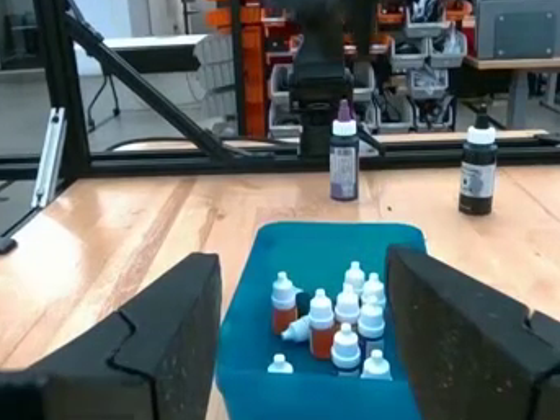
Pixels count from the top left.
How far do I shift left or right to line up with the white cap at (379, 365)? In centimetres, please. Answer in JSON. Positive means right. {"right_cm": 6.8}
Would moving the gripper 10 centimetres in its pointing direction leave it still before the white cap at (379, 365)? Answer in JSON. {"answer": true}
